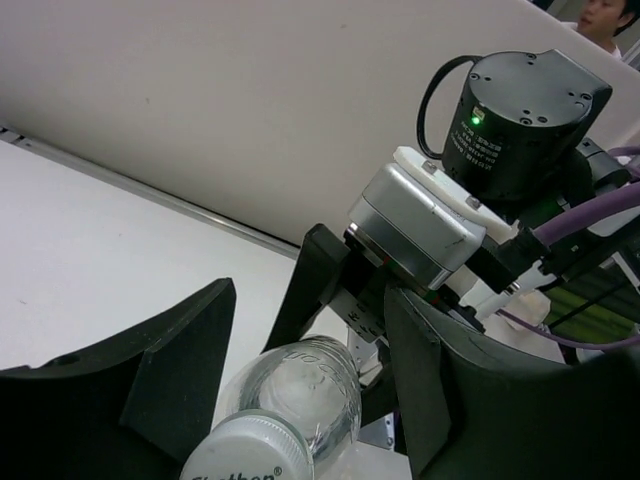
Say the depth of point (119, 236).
65.3 cm
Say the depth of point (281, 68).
66.3 cm
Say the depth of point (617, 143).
68.1 cm
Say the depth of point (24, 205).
61.5 cm
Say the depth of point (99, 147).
78.7 cm
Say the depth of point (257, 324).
65.5 cm
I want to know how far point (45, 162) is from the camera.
69.2 cm
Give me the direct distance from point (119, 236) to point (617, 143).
87.4 cm
